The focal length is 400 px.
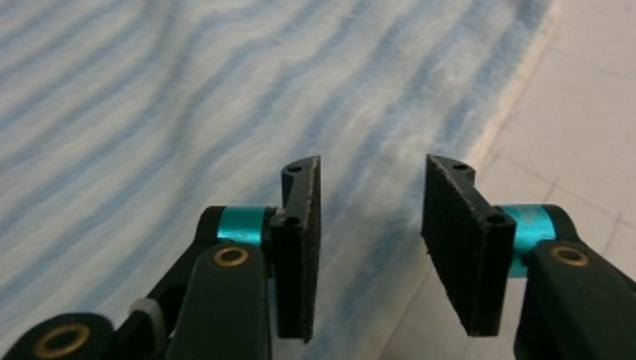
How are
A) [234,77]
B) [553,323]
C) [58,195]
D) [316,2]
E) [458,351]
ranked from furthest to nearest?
[316,2] → [234,77] → [58,195] → [458,351] → [553,323]

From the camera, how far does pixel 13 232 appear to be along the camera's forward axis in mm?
120

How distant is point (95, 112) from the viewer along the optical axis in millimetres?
142

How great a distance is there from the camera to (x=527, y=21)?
16.1 cm

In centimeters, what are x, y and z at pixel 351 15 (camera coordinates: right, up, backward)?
(1.4, 6.8, -16.5)

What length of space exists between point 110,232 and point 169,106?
0.158 ft

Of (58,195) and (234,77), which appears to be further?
(234,77)

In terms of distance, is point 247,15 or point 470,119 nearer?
point 470,119

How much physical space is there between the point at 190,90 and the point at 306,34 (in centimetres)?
5.1

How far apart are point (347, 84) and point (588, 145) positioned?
83mm

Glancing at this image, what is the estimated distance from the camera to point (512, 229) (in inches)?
2.61

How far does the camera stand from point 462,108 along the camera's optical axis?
5.44 inches

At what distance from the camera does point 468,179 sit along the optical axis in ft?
0.272

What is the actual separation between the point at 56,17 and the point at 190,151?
96 mm

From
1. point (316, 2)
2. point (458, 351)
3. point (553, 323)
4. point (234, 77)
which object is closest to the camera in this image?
point (553, 323)

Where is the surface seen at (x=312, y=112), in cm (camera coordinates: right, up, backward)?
(-0.2, 2.3, -13.9)

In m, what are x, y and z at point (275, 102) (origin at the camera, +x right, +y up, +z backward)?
(-0.015, 0.027, -0.142)

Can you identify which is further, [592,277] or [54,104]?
[54,104]

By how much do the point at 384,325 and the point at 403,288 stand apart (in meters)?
0.011

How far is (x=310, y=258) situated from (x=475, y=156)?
0.249ft

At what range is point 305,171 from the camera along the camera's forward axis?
9.1cm

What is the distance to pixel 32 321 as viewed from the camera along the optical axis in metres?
0.107

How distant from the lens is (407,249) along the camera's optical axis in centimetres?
11.3
